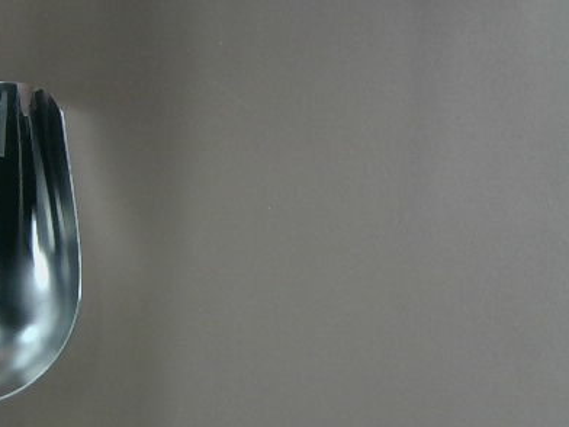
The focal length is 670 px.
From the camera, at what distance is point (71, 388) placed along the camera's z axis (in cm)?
34.6

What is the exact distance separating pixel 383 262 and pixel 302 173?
0.198 ft

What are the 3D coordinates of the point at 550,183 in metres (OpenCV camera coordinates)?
(0.133, -0.015, 0.332)

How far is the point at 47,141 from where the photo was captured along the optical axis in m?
0.311

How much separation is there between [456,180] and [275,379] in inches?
5.33

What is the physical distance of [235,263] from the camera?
1.107ft

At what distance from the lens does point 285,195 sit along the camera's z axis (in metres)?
0.333

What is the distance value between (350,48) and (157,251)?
5.45 inches

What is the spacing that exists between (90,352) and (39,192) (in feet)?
0.286

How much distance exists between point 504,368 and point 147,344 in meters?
0.181

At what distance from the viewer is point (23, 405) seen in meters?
0.346

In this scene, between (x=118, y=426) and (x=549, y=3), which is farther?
(x=118, y=426)

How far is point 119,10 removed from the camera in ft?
1.052

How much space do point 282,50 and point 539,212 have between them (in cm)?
15.1

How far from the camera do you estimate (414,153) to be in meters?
0.330

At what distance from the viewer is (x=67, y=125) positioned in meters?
0.328

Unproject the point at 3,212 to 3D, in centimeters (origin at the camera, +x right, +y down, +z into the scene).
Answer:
(-12.7, 0.0, 30.6)

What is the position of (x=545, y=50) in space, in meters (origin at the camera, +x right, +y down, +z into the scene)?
(0.128, -0.080, 0.324)

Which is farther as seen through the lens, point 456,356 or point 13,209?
point 456,356

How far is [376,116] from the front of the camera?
328 mm
